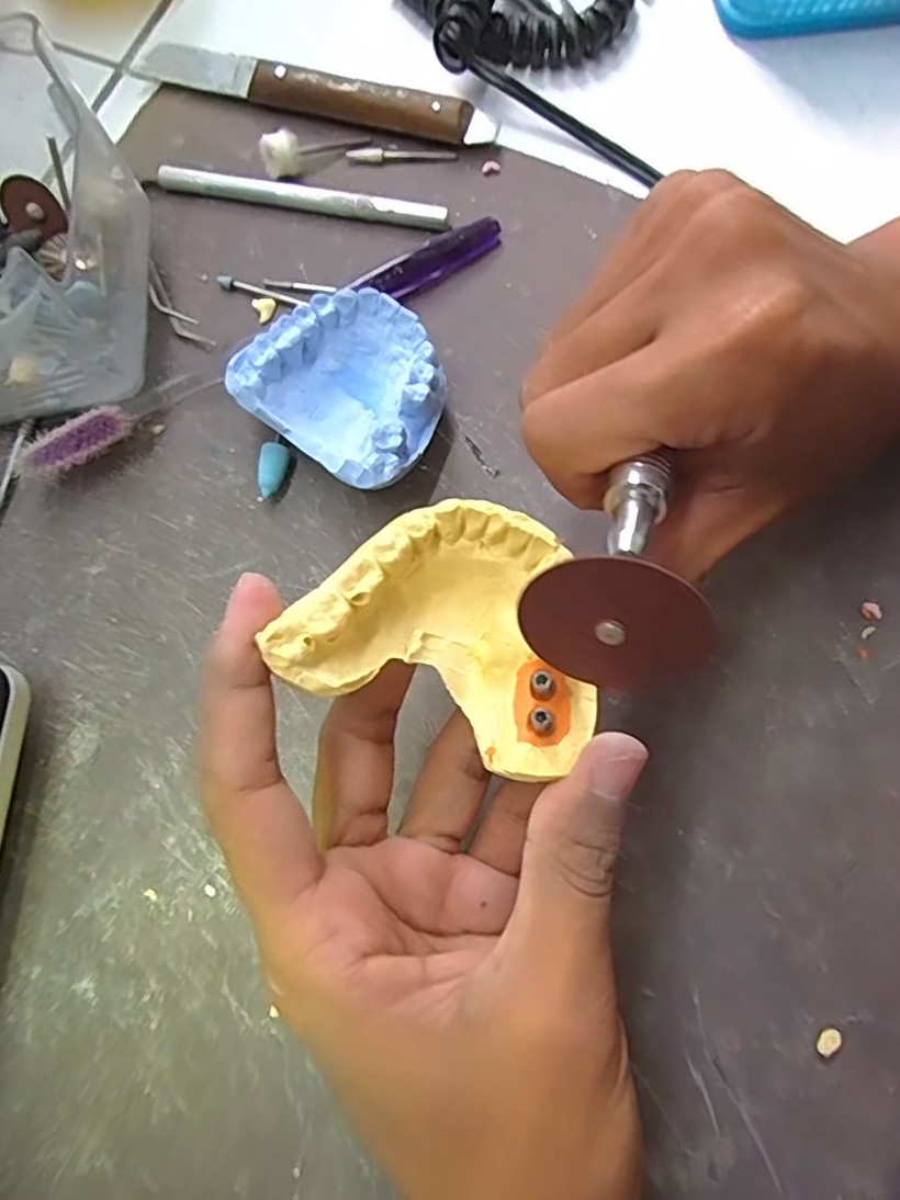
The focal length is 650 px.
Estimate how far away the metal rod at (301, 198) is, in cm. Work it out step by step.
Edges: (155, 176), (447, 220)
Real span across the line of sight ≈ 11.4 cm
Span in pixels = √((447 - 155)² + (220 - 176)²) = 295 px
Depth = focal length · real span / span in pixels = 650 · 11.4 / 295 = 25.1 cm
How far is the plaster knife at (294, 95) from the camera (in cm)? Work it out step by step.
Edges: (140, 62), (495, 130)
Real span across the line of sight ≈ 14.5 cm
Span in pixels = √((495 - 140)² + (130 - 62)²) = 361 px
Depth = focal length · real span / span in pixels = 650 · 14.5 / 361 = 26.1 cm
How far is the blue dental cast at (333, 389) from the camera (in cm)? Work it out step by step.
Edges: (260, 332), (423, 455)
Real span across the line of sight ≈ 7.0 cm
Span in pixels = √((423 - 260)² + (455 - 332)²) = 204 px
Depth = focal length · real span / span in pixels = 650 · 7.0 / 204 = 22.3 cm
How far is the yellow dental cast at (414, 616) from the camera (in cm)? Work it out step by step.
Edges: (287, 607), (592, 737)
Real span across the line of sight ≈ 7.4 cm
Span in pixels = √((592 - 287)² + (737 - 607)²) = 332 px
Depth = focal length · real span / span in pixels = 650 · 7.4 / 332 = 14.5 cm
